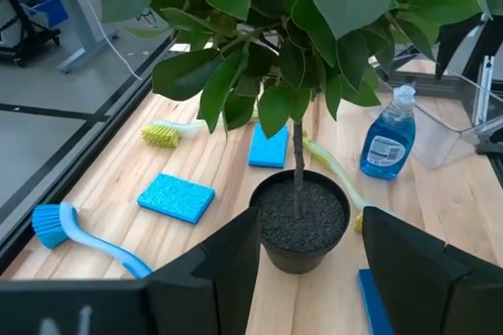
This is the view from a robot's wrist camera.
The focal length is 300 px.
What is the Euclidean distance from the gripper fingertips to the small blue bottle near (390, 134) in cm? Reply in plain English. The gap is 38.8 centimeters.
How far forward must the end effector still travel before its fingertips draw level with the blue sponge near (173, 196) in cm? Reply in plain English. 33.1 centimeters forward.
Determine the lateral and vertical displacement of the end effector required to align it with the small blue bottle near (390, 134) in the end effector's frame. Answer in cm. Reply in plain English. The sideways and vertical offset from the gripper's axis to the small blue bottle near (390, 134) is 14.8 centimeters to the right and 5.0 centimeters down.
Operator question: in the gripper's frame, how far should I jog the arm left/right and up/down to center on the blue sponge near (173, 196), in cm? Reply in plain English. To line the gripper up with the blue sponge near (173, 196) in its own frame, it should move 18.8 centimeters to the left and 14.4 centimeters down.
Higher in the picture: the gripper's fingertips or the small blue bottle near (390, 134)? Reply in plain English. In the picture, the small blue bottle near (390, 134) appears higher than the gripper's fingertips.
